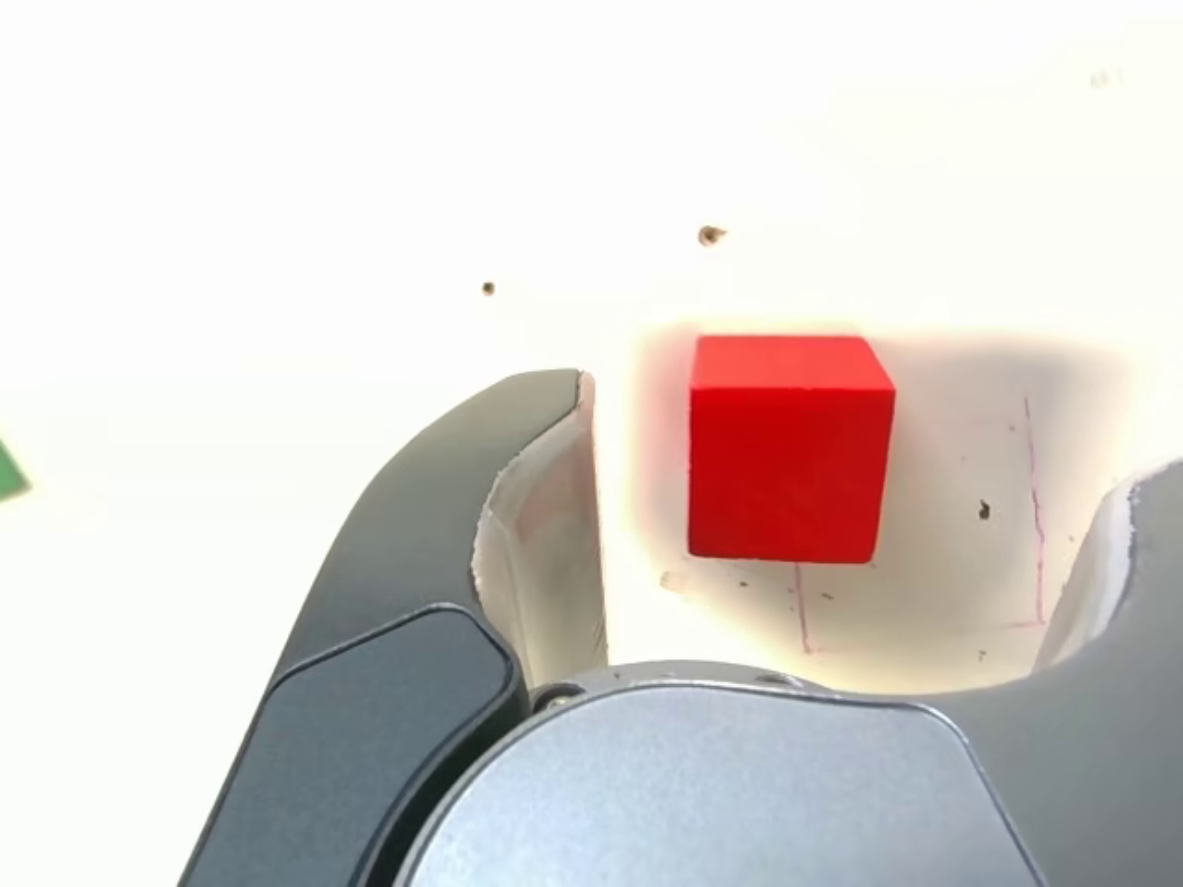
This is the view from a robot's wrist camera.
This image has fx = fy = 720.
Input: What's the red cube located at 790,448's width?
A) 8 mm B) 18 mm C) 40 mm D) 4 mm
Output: C)
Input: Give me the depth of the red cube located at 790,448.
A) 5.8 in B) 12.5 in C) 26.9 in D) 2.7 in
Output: A)
